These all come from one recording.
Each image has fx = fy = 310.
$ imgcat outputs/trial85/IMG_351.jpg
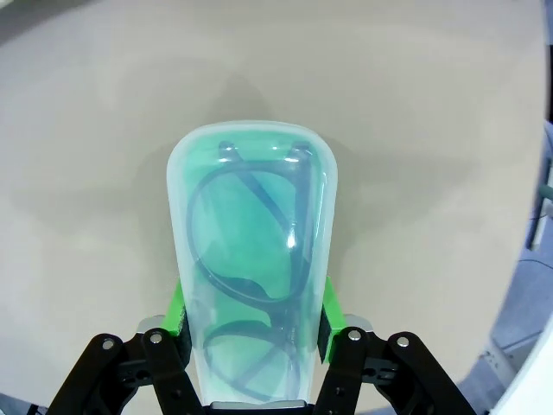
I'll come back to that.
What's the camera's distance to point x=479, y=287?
About 197 mm.
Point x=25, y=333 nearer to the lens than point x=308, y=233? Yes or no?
No.
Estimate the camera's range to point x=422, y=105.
About 142 mm.
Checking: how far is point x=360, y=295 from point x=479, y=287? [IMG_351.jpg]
About 101 mm.
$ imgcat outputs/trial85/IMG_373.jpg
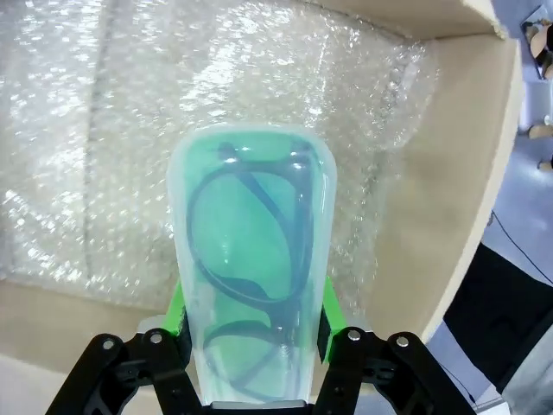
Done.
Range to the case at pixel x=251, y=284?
About 113 mm.
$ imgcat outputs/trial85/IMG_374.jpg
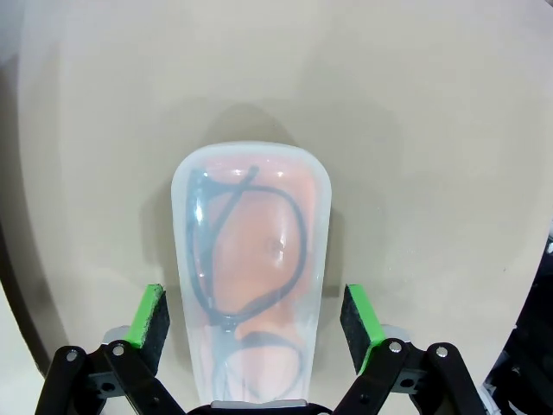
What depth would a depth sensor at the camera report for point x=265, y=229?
About 128 mm.
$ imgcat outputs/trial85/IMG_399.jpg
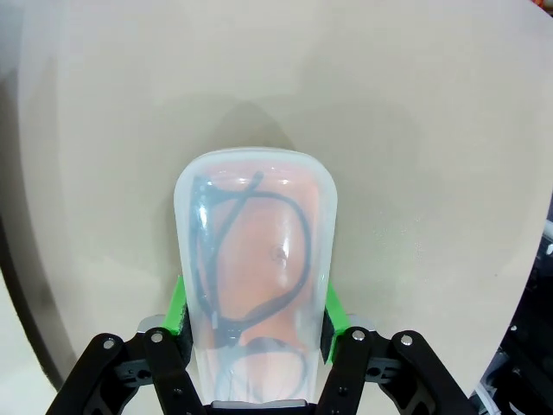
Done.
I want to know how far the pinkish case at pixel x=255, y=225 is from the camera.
About 115 mm.
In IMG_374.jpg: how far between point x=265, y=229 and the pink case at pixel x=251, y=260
About 15 mm.
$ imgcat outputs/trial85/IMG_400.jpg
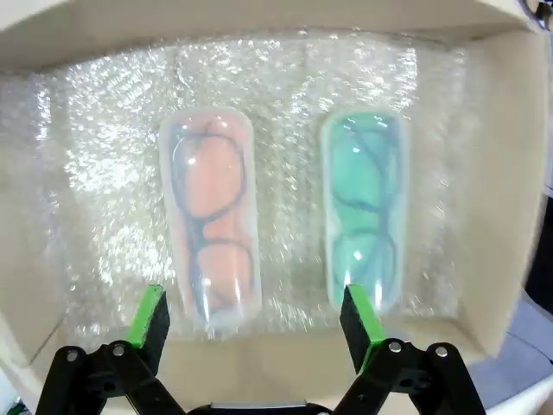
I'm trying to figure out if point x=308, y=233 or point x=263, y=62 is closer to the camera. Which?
Point x=263, y=62.
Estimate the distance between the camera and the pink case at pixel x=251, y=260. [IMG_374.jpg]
About 131 mm.
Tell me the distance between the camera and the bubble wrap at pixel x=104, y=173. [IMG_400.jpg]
About 211 mm.
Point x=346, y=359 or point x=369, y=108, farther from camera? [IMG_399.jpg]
Point x=369, y=108.
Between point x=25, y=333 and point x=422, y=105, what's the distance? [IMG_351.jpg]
About 329 mm.
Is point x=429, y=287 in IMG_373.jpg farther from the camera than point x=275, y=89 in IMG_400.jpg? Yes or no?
No.
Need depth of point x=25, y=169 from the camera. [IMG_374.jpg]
About 128 mm.
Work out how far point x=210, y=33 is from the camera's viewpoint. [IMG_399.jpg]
About 120 mm.
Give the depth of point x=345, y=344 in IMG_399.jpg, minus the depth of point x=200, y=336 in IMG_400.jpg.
-159 mm.
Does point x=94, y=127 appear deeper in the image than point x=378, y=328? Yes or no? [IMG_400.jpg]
Yes.
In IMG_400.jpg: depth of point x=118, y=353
About 87 mm.
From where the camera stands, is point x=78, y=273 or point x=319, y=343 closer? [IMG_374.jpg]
Point x=78, y=273.
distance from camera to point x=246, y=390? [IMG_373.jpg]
About 128 mm.
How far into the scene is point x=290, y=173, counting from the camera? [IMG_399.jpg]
About 113 mm.
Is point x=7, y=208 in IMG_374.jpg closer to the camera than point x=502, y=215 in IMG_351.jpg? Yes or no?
Yes.
